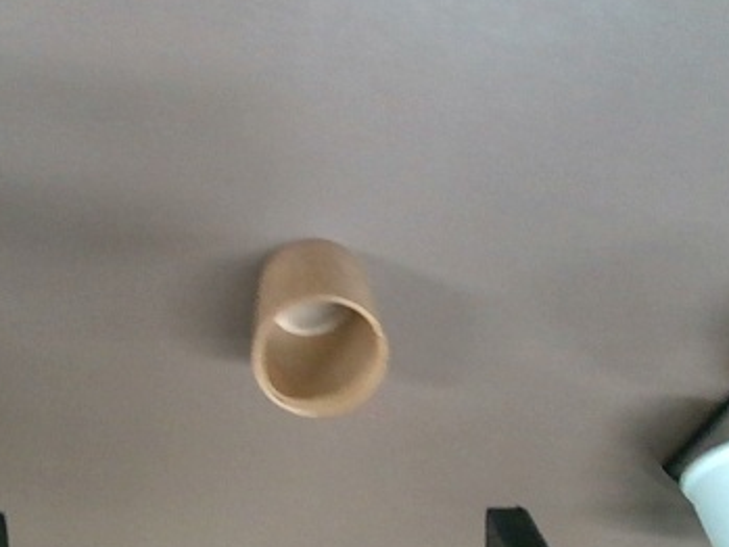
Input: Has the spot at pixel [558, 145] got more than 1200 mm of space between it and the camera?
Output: No.
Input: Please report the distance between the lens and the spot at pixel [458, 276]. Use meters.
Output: 0.621 m.
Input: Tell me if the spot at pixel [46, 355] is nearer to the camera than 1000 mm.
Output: Yes.
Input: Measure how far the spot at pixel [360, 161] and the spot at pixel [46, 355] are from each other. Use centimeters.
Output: 28.4 cm.
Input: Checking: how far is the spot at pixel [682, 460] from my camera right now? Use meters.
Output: 0.678 m.
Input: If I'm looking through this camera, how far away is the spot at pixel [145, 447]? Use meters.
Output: 0.647 m.
